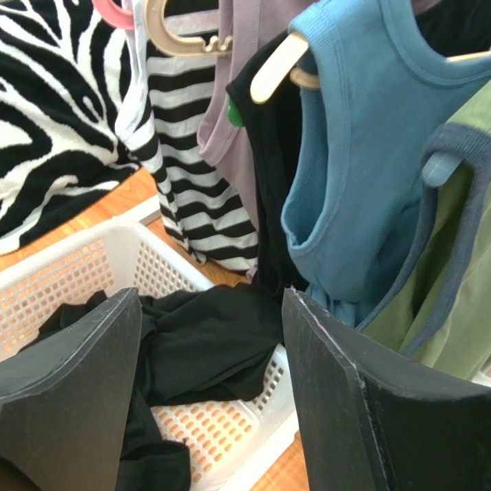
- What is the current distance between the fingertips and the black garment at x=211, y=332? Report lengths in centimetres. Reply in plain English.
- The black garment at x=211, y=332 lies roughly 35.3 centimeters from the fingertips.
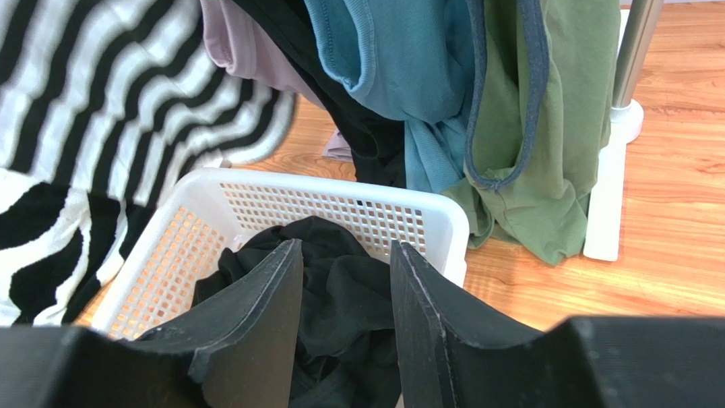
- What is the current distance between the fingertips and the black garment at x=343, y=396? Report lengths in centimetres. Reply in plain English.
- The black garment at x=343, y=396 lies roughly 26.8 centimeters from the fingertips.
